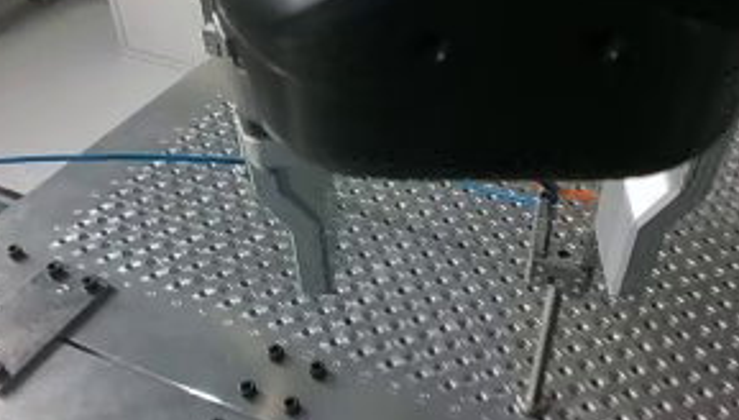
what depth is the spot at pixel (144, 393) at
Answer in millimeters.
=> 469
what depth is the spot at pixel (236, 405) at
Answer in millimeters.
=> 460
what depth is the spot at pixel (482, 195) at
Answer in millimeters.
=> 604
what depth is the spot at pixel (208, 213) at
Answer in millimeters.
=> 593
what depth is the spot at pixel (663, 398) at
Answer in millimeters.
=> 456
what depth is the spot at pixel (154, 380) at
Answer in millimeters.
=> 476
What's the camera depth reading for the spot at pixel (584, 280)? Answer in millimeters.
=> 369
